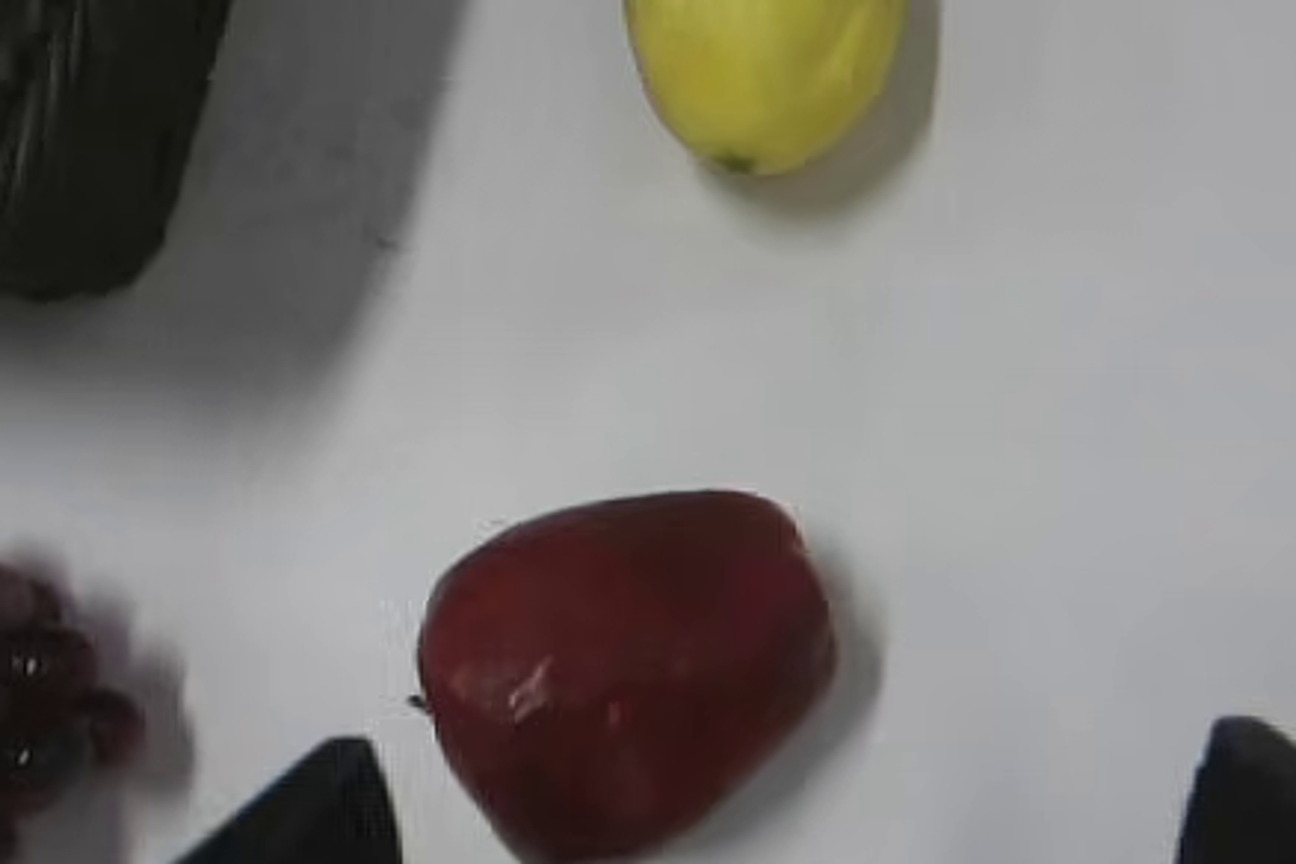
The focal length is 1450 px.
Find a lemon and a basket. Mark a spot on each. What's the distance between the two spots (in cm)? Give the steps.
Lemon: at (767, 13), depth ~ 29.1 cm
Basket: at (25, 99), depth ~ 27.6 cm
Offset across the image ~ 14.1 cm
Depth offset = 29.1 - 27.6 = 1.5 cm
Straight-line distance = sqrt(offset across the image**2 + depth offset**2) = sqrt(14.1**2 + 1.5**2) = 14.2 cm
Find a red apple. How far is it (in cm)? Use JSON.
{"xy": [622, 673], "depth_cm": 25.8}
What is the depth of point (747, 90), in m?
0.295
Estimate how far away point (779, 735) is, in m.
0.281
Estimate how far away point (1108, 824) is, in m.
0.316
